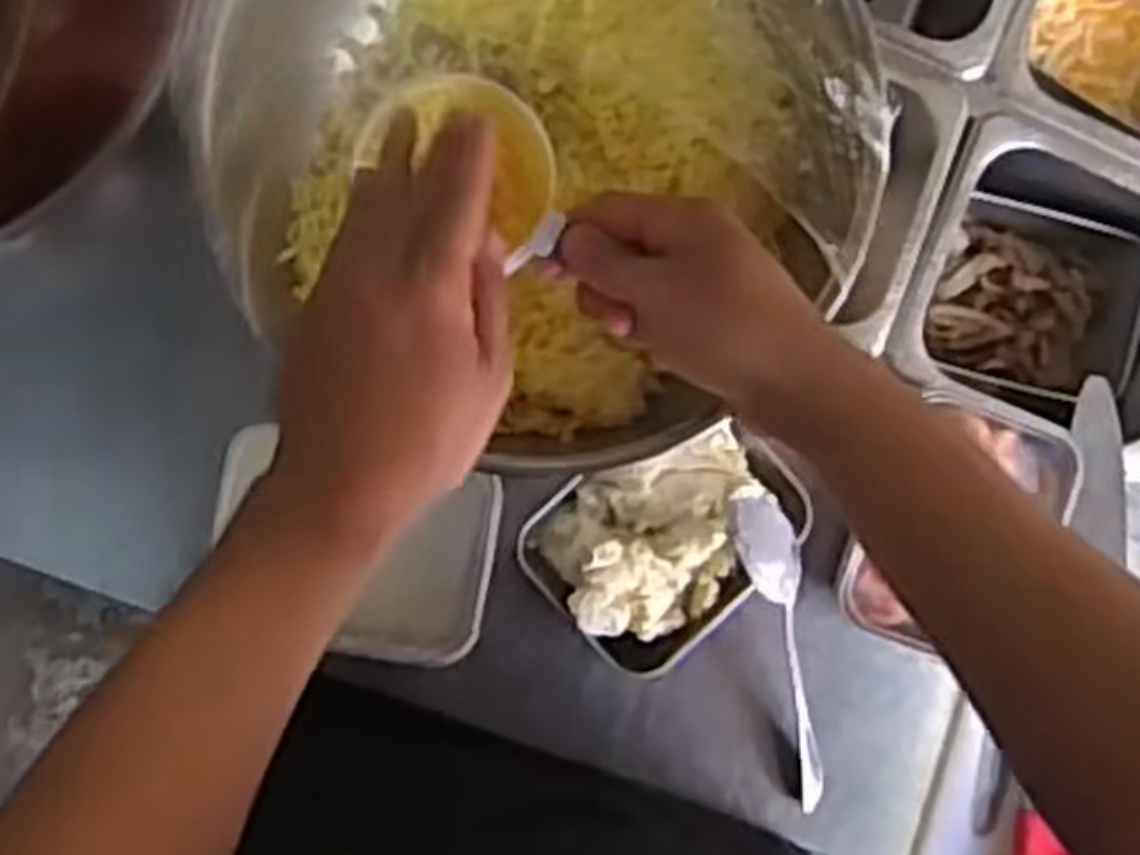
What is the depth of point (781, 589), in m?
0.680
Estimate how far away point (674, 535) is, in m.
0.656
